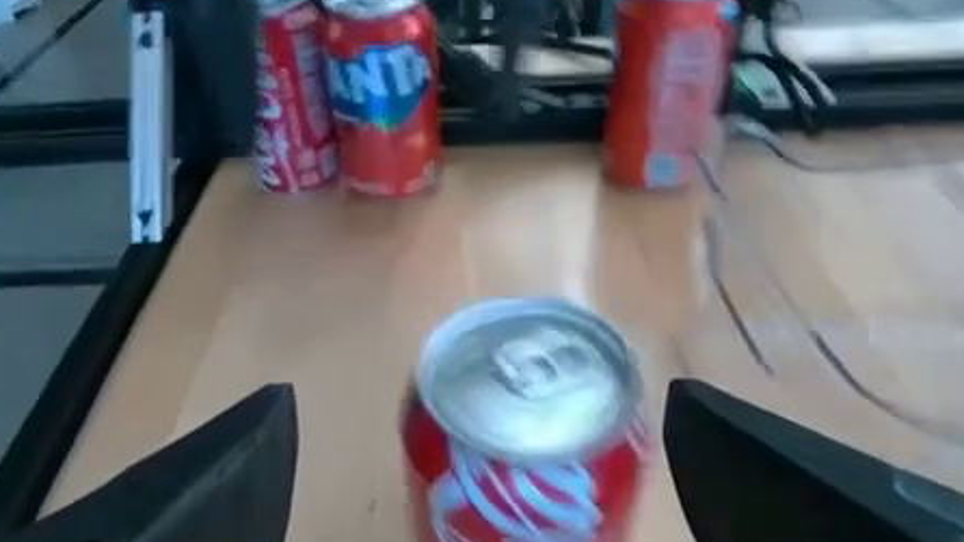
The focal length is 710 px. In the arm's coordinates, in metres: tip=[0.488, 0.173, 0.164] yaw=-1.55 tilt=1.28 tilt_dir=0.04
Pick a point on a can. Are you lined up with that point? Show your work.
Can: pixel (528, 482)
Going straight down, the gripper lands: below the image
Gap right in the image ≈ 0.009 m
Gap up in the image ≈ 0.023 m
Image right, in the arm's axes = (cos(yaw), sin(yaw)) = (cos(-1.55), sin(-1.55)) = (0.021, -1.000)
Image up, in the arm's axes = (-sin(yaw), cos(yaw)) = (1.000, 0.021)
Move = gap right × image right + gap up × image up = 0.009 × (0.021, -1.000) + 0.023 × (1.000, 0.021) = (0.023, -0.009) m
Goal = tip + move = (0.488, 0.173) + (0.023, -0.009) = (0.511, 0.164) m
Length of the move = √(0.023² + (-0.009)²) = 0.025 m
Lined up (within 0.02 m)? 0.025 ≥ 0.02, so no
